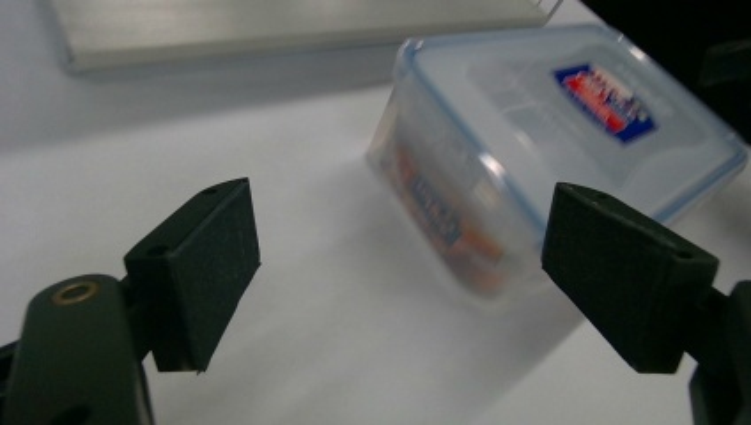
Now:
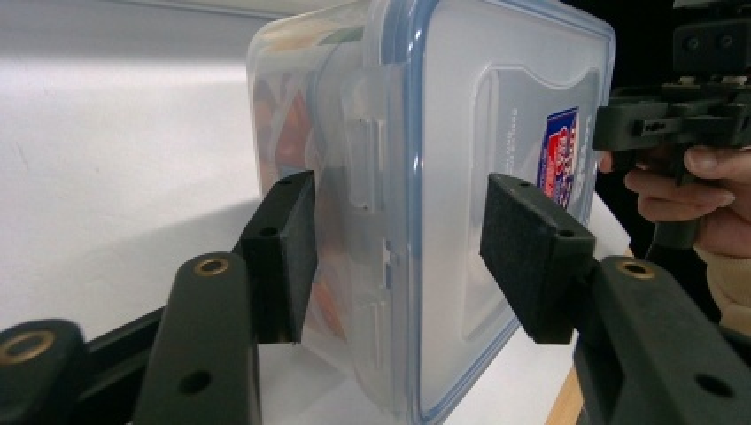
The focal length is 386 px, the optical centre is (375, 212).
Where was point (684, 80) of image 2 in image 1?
out of view
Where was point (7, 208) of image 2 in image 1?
[276, 208]
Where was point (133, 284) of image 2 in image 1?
[355, 260]
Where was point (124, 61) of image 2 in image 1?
[319, 94]
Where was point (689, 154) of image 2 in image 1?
out of view
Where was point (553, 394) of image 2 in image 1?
hidden
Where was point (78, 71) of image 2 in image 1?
[294, 107]
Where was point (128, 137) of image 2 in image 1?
[332, 151]
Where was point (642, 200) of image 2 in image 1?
out of view
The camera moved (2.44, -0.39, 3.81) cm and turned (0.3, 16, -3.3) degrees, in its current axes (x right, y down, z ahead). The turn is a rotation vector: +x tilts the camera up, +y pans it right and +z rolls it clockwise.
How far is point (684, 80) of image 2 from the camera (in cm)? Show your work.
Same point in image 1: out of view, so can't triangulate
Depth by eye ≈ 26.4 cm
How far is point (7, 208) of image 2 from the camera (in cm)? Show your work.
Same point in image 1: (276, 208)
Lens distortion: small
Without the rotation = (276, 208) rotated by (-0.3, -16, 3.3) degrees = (149, 200)
Shift in x = 149 − 7 = 142 px
Pixels from centre = 149 − 375 = -226 px
Depth = (focal length × move right − pixels from centre × move ahead) / shift = (386 × 2.44 − (-226) × 3.81) / 142 = (941.84 − (-861.06)) / 142 = 1802.9 / 142 = 12.7 cm
